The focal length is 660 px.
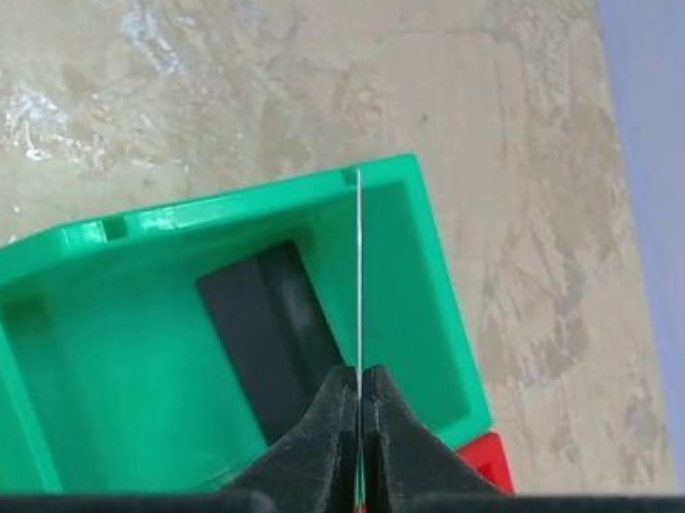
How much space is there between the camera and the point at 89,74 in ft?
0.934

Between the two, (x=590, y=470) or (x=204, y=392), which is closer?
(x=204, y=392)

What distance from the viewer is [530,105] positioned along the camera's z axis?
43.2 centimetres

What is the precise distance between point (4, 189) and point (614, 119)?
0.404m

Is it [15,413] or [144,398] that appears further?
[144,398]

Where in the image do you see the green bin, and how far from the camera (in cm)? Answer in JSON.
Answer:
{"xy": [154, 225], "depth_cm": 20.7}

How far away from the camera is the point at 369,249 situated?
0.280 meters

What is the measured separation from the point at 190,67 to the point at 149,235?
132 millimetres

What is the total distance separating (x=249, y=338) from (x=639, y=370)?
0.986 ft

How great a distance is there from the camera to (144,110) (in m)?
0.294

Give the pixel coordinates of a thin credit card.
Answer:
[359,267]

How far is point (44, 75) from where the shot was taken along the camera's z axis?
0.275 m

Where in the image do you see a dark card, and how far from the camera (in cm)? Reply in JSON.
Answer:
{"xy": [262, 325], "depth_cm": 30.4}

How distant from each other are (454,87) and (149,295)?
223 mm

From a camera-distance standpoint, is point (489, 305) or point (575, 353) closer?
point (489, 305)

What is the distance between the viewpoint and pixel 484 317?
38.2cm

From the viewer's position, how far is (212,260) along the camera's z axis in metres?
0.297

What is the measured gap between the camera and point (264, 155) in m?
0.323

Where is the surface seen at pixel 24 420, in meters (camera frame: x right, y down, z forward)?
(-0.102, 0.053, 0.209)

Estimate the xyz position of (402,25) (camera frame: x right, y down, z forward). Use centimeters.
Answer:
(3.4, -13.1, 38.3)
